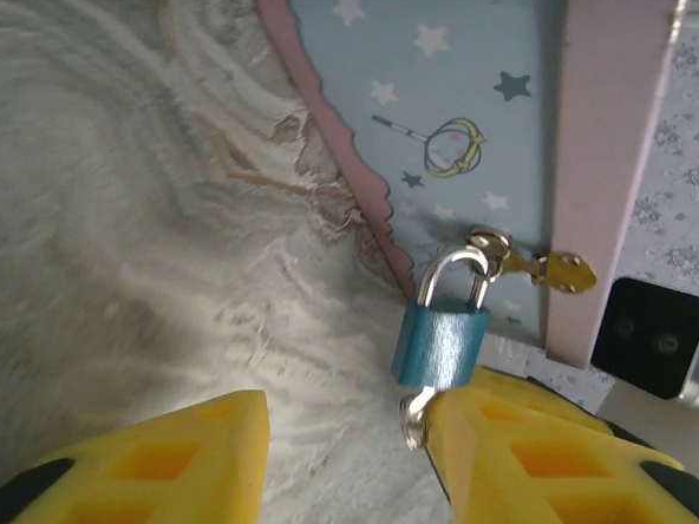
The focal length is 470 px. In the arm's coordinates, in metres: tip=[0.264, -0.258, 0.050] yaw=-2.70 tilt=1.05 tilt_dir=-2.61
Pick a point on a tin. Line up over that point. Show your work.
Tin: at (461, 64)
Spot straight below the gripper: (222, 362)
Gap right in the picture: about 0.021 m
Gap up in the picture: about 0.066 m
Picture right, in the arm's axes = (cos(yaw), sin(yaw)) = (cos(-2.70), sin(-2.70)) = (-0.904, -0.427)
Picture up, in the arm's axes = (-sin(yaw), cos(yaw)) = (0.427, -0.904)
Move = gap right * picture right + gap up * picture up = 0.021 * (-0.904, -0.427) + 0.066 * (0.427, -0.904) = (0.009, -0.069) m
New position = tip + move = (0.264, -0.258) + (0.009, -0.069) = (0.273, -0.327) m
Length of the move = sqrt(0.009^2 + (-0.069)^2) = 0.070 m
Lined up before moving (within 0.02 m)? 0.070 >= 0.02, so no
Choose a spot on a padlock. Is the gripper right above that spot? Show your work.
Padlock: at (439, 345)
Spot straight below the gripper: (222, 362)
Gap right in the picture: about 0.042 m
Gap up in the picture: about -0.007 m (as if seen from straight overhead; perspective puts the point's pixel above the landing spot)
Picture right, in the arm's axes = (cos(yaw), sin(yaw)) = (cos(-2.70), sin(-2.70)) = (-0.904, -0.427)
Picture up, in the arm's axes = (-sin(yaw), cos(yaw)) = (0.427, -0.904)
Move = gap right * picture right + gap up * picture up = 0.042 * (-0.904, -0.427) + (-0.007) * (0.427, -0.904) = (-0.041, -0.012) m
New position = tip + move = (0.264, -0.258) + (-0.041, -0.012) = (0.223, -0.270) m
Length of the move = sqrt((-0.041)^2 + (-0.012)^2) = 0.043 m
Lined up (within 0.02 m)? 0.043 >= 0.02, so no
